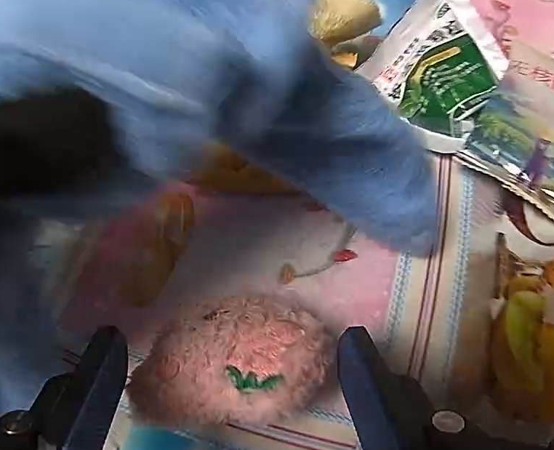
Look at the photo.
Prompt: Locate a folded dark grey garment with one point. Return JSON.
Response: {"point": null}

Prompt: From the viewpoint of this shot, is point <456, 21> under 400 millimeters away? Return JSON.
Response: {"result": true}

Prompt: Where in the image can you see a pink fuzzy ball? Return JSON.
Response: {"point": [237, 366]}

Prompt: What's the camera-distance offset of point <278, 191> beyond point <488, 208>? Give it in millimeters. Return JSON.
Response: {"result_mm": 27}

